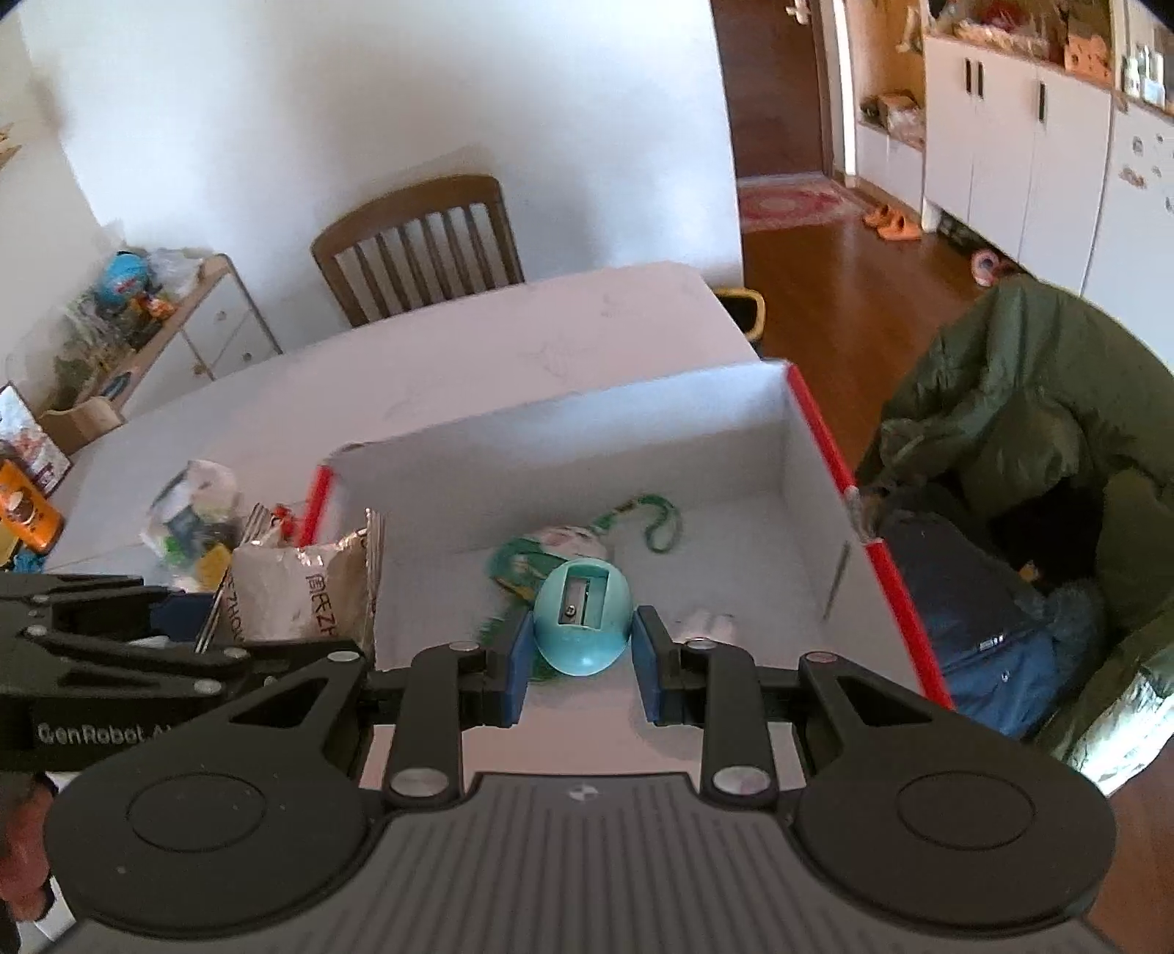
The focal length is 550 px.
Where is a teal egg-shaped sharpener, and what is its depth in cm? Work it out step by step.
Position in the image: (585, 601)
Edges: (583, 558), (583, 675)
Span in the image = 675 - 558 = 117 px
Real span ≈ 3.2 cm
Distance = focal length × real span / span in the image = 550 × 3.2 / 117 = 15.0 cm
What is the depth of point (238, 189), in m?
1.001
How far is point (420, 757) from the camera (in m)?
0.061
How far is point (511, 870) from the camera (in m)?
0.042
